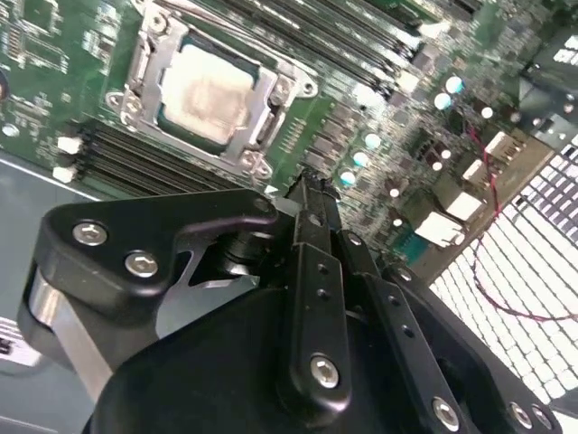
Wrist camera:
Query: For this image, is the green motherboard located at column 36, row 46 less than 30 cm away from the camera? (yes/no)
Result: yes
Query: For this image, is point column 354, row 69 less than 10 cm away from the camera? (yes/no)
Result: no
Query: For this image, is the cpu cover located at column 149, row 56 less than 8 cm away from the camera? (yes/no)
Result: no
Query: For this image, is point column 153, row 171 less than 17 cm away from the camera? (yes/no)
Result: no
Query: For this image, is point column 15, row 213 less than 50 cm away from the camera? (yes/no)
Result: yes
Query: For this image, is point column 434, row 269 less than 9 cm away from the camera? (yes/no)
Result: no
